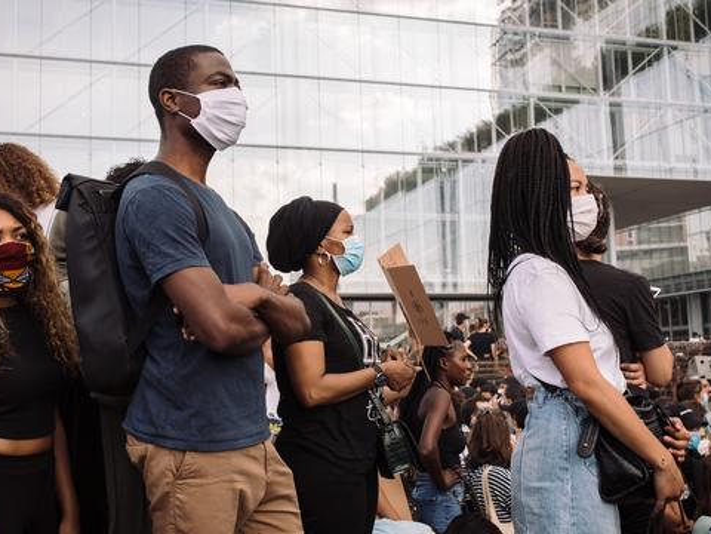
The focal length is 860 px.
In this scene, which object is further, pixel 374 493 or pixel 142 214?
pixel 374 493

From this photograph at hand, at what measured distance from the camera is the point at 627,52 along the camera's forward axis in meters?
29.9

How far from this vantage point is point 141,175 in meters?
2.38

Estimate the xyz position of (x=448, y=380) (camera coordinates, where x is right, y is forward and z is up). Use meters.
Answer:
(0.61, 5.71, -0.75)

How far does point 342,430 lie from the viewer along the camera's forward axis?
11.0 feet

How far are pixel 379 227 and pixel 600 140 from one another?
8.03 m

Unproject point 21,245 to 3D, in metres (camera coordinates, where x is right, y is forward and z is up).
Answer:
(-1.14, 2.92, 0.07)

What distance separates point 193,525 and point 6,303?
3.93ft

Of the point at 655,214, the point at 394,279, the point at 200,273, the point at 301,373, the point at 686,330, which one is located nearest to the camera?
the point at 200,273

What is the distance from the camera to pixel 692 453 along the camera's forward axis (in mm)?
4071

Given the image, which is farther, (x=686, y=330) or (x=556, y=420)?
(x=686, y=330)

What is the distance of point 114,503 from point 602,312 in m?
1.65

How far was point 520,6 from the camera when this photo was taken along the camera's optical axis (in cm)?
2945

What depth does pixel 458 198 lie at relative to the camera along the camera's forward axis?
28188 millimetres

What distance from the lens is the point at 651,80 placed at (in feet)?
98.1

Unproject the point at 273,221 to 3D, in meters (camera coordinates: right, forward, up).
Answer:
(-0.37, 3.85, 0.20)

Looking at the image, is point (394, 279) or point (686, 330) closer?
point (394, 279)

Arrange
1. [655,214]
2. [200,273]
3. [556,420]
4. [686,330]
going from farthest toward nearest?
[686,330] → [655,214] → [556,420] → [200,273]

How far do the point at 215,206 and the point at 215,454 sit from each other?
2.31 feet

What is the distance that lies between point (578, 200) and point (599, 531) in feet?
3.86

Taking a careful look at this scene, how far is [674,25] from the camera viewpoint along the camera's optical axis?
30.4 metres

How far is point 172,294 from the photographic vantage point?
2.20 metres

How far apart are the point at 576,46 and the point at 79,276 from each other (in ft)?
97.0
